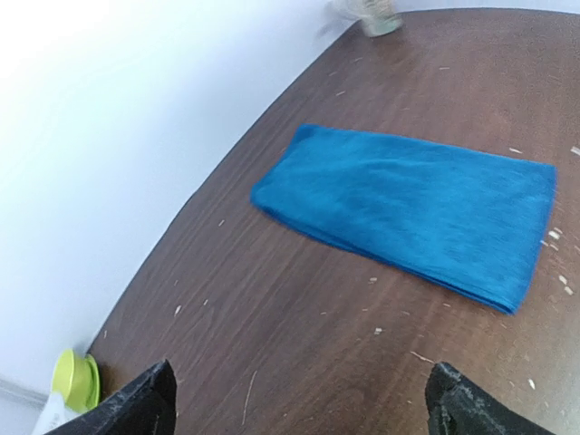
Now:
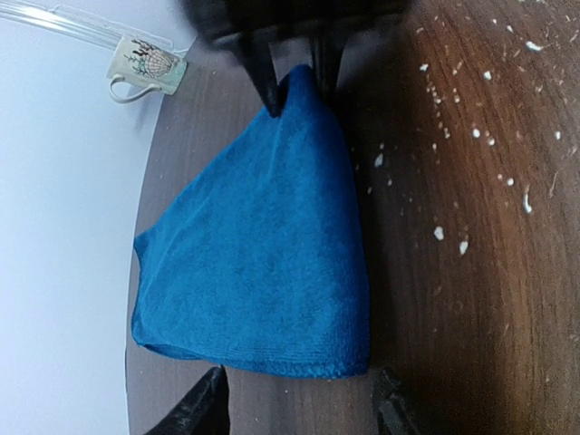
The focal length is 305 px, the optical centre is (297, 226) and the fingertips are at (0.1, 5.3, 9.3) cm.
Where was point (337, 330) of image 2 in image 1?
[520, 290]
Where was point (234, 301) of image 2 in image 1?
[439, 239]
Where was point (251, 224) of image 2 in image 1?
[474, 209]
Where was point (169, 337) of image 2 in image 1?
[329, 223]
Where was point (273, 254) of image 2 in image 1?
[486, 234]
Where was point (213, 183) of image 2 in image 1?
[444, 160]
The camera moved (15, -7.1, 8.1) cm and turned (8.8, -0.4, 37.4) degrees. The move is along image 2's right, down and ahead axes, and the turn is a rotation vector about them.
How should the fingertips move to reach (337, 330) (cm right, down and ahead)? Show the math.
In image 1: (520, 290)
Lens distortion: too large to triangulate
Depth: about 9.8 cm
Right of the camera: about 1.3 cm
Down from the camera: about 3.5 cm
Offset = (right, down, depth) - fingertips = (1.3, 3.5, 9.8) - (0.1, 5.3, 9.3) = (1.2, -1.8, 0.5) cm
Between the fingers? maybe
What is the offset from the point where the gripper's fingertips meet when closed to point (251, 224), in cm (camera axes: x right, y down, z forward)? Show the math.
In image 1: (474, 209)
Lens distortion: too large to triangulate
Depth: about 16.3 cm
Right of the camera = (x - centre x) * depth / focal length = (251 - 297) * 16.3 / 305 = -2.5 cm
Down from the camera = (y - centre y) * depth / focal length = (224 - 226) * 16.3 / 305 = -0.1 cm
Offset = (right, down, depth) - fingertips = (-2.5, -0.1, 16.3) - (0.1, 5.3, 9.3) = (-2.6, -5.4, 7.0) cm
Between the fingers? no
